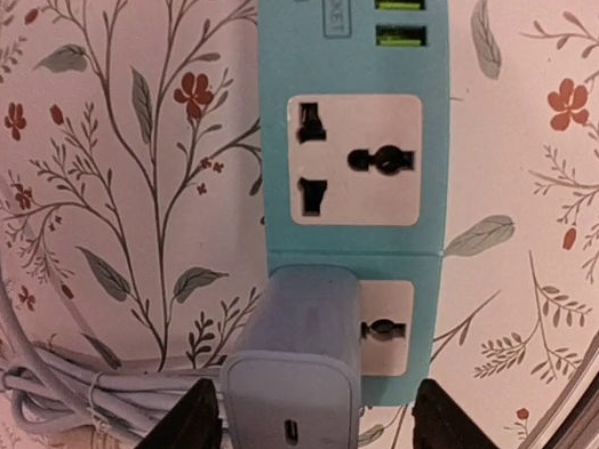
What is the distance between the spot at (528, 106) and the pale blue-grey charger plug at (297, 391), measured point to point in mm? -> About 112 mm, straight-line.
how far is the spot at (557, 86) from the spot at (177, 323) in real life
(in mm) -> It's about 174 mm.
Between the spot at (437, 125) and the spot at (537, 55), how far is it in mm? -> Around 57 mm, point to point.
distance camera the pale blue-grey charger plug at (297, 391)
(in mm) -> It's roughly 69 mm from the lens.
From where this photo was taken, how far away is the spot at (69, 198) in mm? -> Maybe 150 mm.
Need to know the nearer one: the spot at (557, 86) or the spot at (177, 323). -> The spot at (557, 86), by the look of it.
So how far away from us is the spot at (210, 157) in this picture in mm? -> It's 134 mm away.
